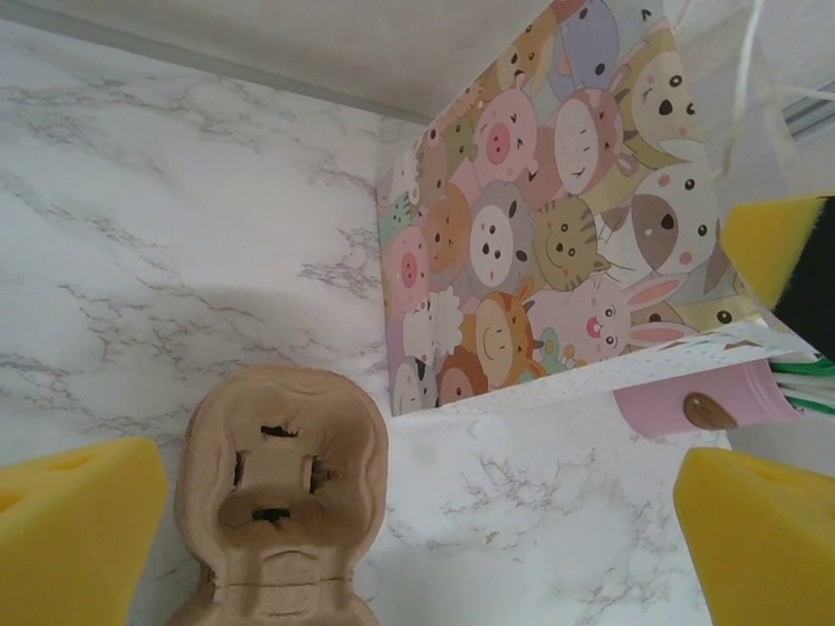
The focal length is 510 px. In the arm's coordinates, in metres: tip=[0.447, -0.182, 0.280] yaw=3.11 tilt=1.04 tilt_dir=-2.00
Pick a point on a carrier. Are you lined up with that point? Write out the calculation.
Carrier: pixel (281, 489)
Where the gripper would land if it went straight down: (204, 501)
Gap right in the picture ≈ 0.050 m
Gap up in the picture ≈ 0.011 m
Picture right, in the arm's axes = (cos(yaw), sin(yaw)) = (cos(3.11), sin(3.11)) = (-1.000, 0.032)
Picture up, in the arm's axes = (-sin(yaw), cos(yaw)) = (-0.032, -1.000)
Move = gap right × picture right + gap up × picture up = 0.050 × (-1.000, 0.032) + 0.011 × (-0.032, -1.000) = (-0.050, -0.009) m
New position = tip + move = (0.447, -0.182) + (-0.050, -0.009) = (0.397, -0.191) m
Distance to move = √((-0.050)² + (-0.009)²) = 0.051 m
Lined up (within 0.02 m)? 0.051 ≥ 0.02, so no
